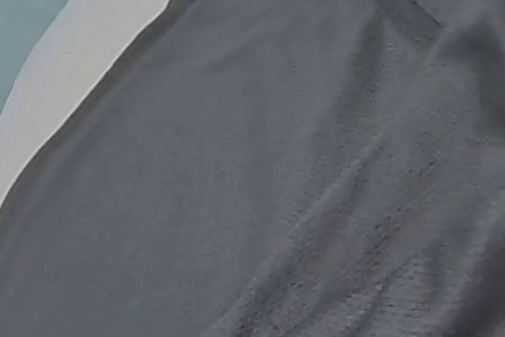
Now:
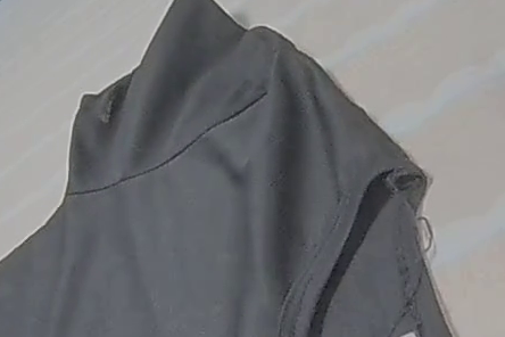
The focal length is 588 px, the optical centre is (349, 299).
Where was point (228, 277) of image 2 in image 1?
[302, 40]
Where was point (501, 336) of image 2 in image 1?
out of view
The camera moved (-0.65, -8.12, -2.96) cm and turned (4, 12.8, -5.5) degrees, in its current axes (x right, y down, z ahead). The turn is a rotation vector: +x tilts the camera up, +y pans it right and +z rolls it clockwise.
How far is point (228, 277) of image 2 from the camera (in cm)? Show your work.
Match in image 1: (302, 40)
Lens distortion: too large to triangulate
Depth by eye ≈ 25.0 cm
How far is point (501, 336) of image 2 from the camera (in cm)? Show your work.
Match in image 1: out of view, so can't triangulate
Depth by eye ≈ 18.5 cm
